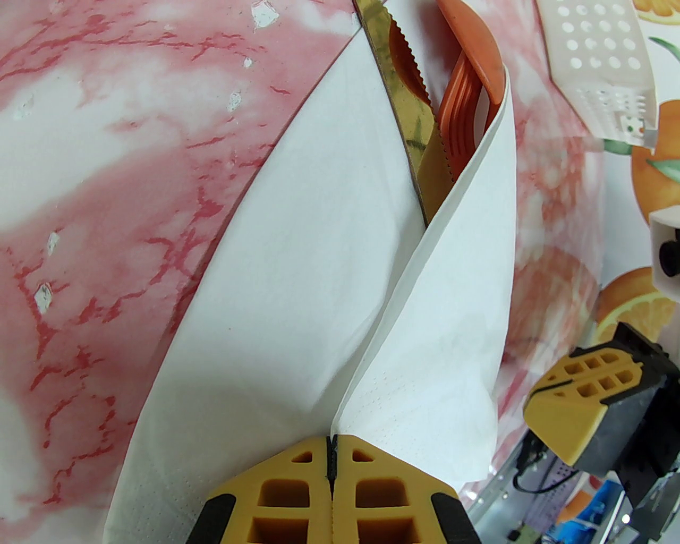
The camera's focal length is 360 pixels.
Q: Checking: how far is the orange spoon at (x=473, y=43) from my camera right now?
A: 0.086 m
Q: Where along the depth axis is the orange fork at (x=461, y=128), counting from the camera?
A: 0.102 m
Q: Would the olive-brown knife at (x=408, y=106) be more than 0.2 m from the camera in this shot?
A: no
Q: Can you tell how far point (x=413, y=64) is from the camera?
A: 0.088 m
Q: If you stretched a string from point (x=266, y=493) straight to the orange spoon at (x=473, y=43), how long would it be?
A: 0.135 m
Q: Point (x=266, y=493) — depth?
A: 0.067 m
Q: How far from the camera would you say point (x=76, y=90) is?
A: 0.041 m
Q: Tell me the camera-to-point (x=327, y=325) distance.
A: 0.084 m
